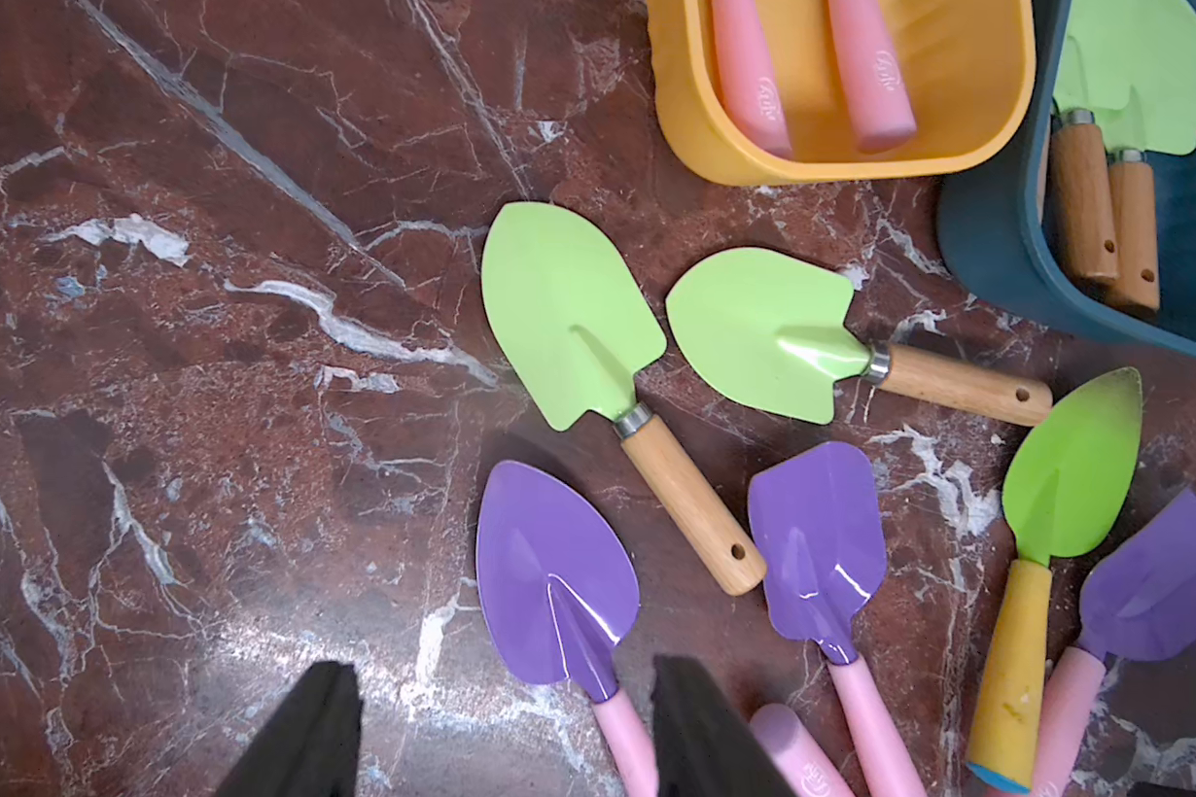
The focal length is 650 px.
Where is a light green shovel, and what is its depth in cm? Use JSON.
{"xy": [568, 312], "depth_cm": 30.9}
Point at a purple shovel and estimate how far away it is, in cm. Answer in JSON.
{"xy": [554, 575], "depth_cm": 29.8}
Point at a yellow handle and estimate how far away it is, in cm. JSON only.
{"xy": [1002, 745], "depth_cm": 30.8}
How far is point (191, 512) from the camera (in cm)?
27.8
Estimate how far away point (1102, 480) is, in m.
0.36
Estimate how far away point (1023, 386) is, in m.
0.32
